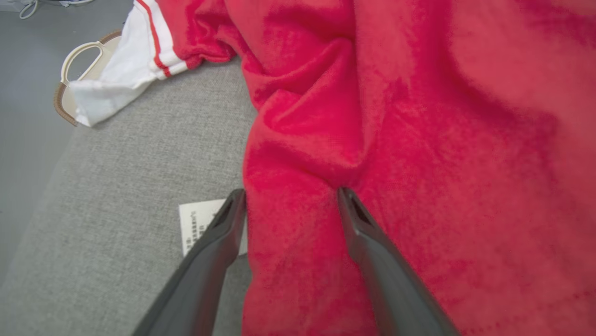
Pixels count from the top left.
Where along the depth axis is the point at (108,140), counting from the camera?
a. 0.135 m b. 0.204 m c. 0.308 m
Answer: a
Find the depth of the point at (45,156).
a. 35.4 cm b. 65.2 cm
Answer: b
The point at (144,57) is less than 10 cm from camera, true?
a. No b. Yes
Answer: a
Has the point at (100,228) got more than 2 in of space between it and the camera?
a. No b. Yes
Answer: b
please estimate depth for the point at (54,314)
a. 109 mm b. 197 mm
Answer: a
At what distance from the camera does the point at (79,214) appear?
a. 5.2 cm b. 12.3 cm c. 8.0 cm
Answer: b
